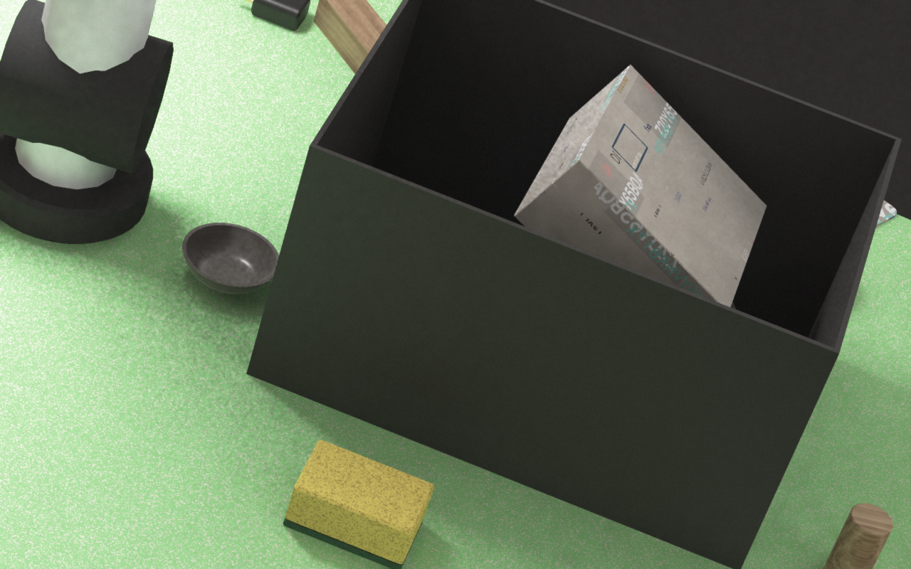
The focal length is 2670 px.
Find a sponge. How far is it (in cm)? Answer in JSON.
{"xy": [358, 505], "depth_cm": 188.6}
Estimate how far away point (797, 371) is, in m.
1.881
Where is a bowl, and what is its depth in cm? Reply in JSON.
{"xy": [229, 257], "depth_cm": 212.1}
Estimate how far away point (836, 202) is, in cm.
214.4
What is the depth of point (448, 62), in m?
2.174
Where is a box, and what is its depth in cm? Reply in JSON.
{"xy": [645, 193], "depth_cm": 197.9}
